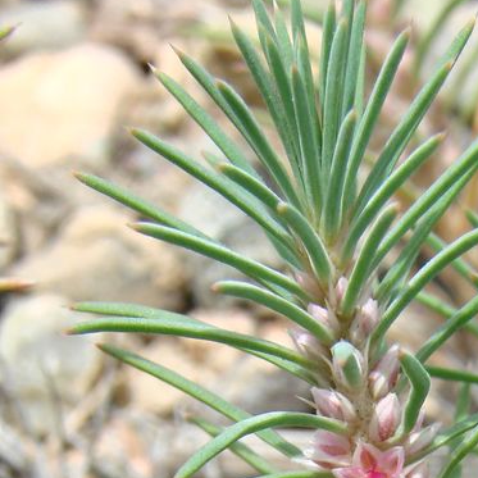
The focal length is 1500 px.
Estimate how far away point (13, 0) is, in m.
0.258
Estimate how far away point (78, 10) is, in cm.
25.9
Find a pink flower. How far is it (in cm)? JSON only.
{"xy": [373, 470], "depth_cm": 12.2}
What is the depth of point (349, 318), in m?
0.123
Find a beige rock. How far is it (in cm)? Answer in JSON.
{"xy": [107, 263], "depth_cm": 21.8}
